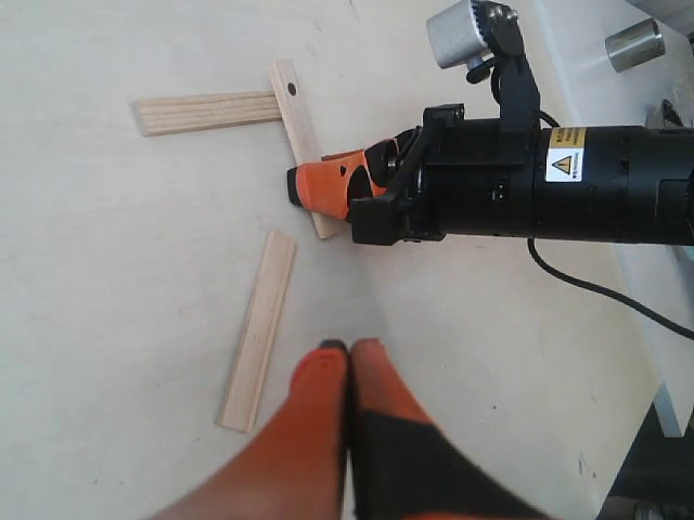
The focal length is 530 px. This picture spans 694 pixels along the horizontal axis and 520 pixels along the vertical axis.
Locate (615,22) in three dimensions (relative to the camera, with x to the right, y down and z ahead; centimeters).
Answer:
(54.3, -43.1, 108.5)

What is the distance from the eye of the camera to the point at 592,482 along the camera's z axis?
1.665ft

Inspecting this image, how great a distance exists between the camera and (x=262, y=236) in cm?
30.0

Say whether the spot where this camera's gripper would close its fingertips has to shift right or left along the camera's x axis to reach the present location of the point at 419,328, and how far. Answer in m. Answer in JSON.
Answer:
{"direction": "right", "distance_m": 0.051}

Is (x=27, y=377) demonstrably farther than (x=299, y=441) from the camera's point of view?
Yes

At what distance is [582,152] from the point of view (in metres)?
0.226

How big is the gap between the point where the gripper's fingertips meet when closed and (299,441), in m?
0.044

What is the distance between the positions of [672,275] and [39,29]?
957 mm

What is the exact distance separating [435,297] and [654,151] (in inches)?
8.39

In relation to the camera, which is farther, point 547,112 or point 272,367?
point 547,112

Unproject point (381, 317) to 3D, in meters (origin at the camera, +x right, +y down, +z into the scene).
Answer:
(0.024, 0.054, 0.353)

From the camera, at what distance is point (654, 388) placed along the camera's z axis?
2.306ft

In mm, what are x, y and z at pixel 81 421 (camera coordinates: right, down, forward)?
(-105, 74, 215)

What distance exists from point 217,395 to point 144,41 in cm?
18.6

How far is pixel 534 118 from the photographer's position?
23.9 cm

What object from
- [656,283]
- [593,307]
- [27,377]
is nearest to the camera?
[27,377]

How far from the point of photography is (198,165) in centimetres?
28.4

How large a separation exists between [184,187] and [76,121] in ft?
0.185

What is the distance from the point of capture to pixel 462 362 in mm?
408

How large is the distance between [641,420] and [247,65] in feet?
1.991

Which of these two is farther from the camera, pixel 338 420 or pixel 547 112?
pixel 547 112

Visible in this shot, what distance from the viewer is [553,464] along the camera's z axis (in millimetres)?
466

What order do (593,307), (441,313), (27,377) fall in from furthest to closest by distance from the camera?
(593,307), (441,313), (27,377)

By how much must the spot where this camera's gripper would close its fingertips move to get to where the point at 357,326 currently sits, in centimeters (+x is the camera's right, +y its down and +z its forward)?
(0.6, 2.5, 21.5)

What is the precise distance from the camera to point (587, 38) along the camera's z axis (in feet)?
2.968

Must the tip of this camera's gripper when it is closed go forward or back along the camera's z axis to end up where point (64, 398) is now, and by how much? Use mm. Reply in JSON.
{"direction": "forward", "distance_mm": 93}

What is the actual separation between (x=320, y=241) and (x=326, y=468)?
26.3 centimetres
